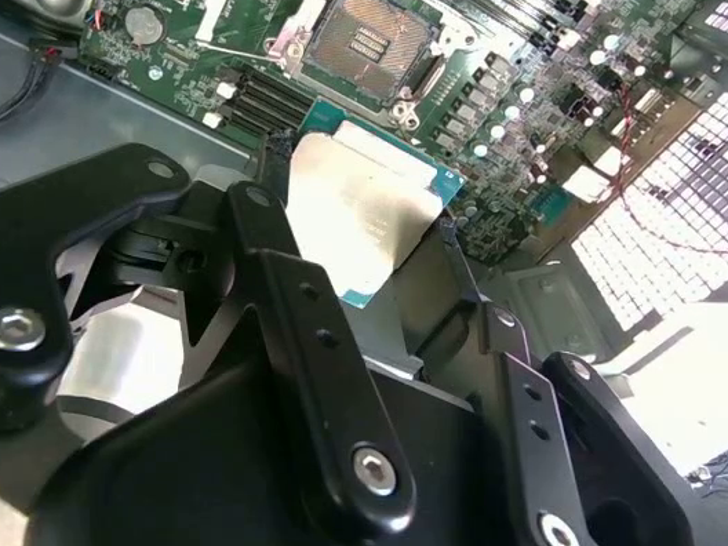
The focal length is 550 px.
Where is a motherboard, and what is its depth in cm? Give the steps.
Pixel: (486, 37)
Endpoints: (130, 86), (669, 86)
Size in the image = 669 - 130 = 539 px
Actual size ≈ 30.8 cm
Depth = focal length · actual size / size in the image = 550 · 30.8 / 539 = 31.4 cm
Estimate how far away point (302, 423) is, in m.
0.07
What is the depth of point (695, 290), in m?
0.25
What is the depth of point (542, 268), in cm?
32.6
